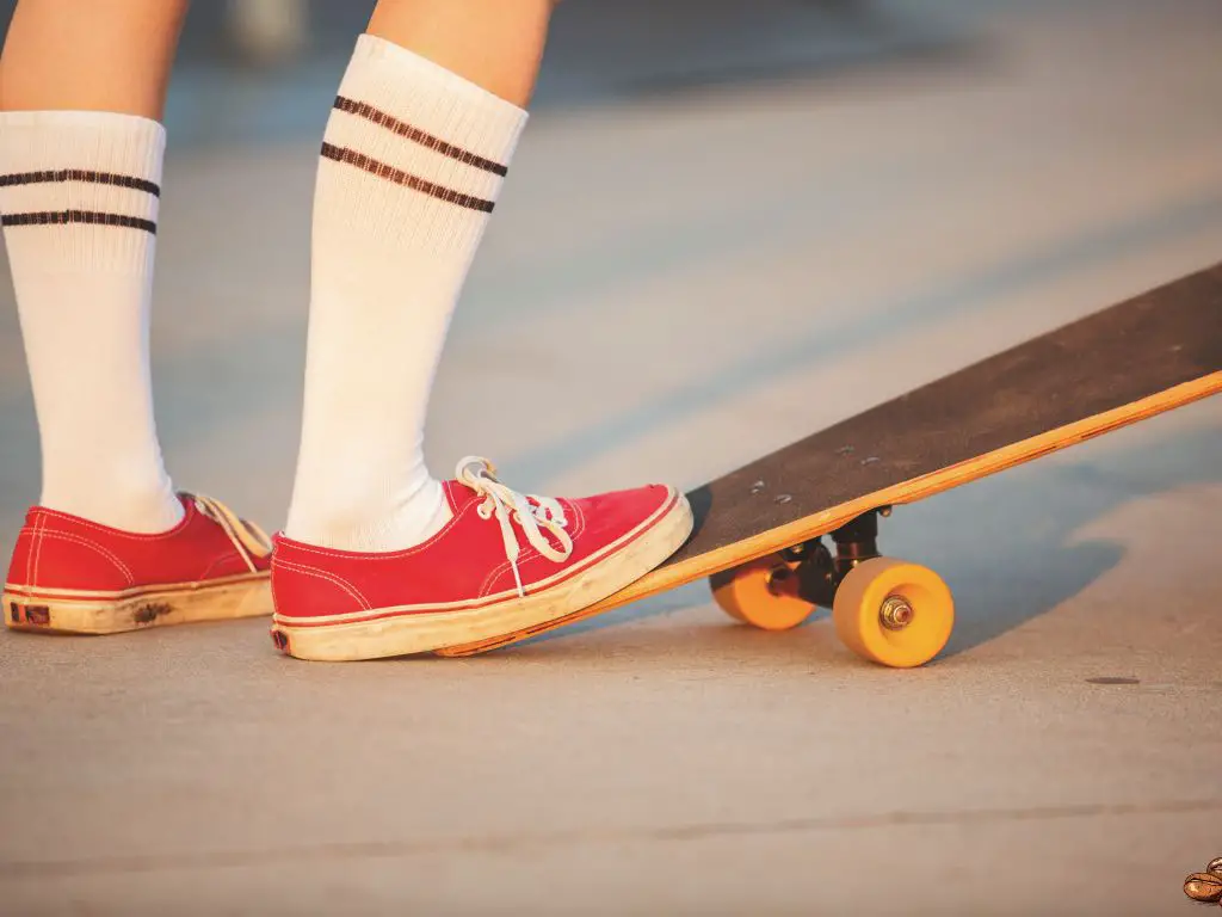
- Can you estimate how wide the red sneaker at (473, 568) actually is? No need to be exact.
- approximately 0.1 m
